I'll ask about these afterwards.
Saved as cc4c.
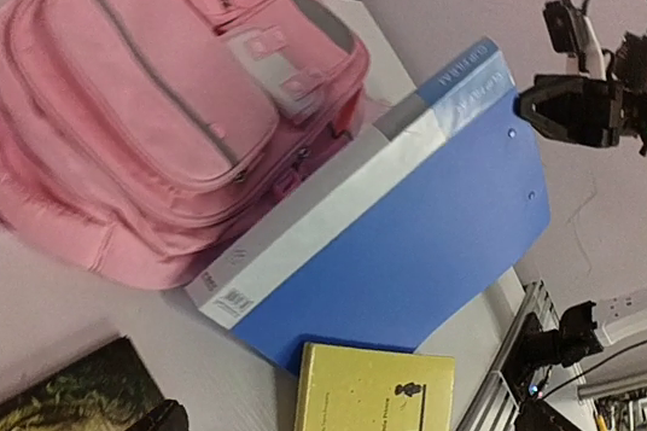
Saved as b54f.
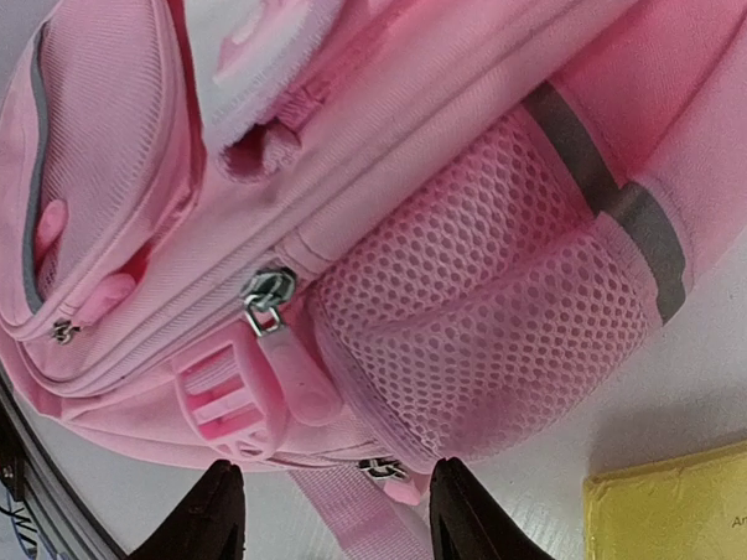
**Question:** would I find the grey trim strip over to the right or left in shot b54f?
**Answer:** right

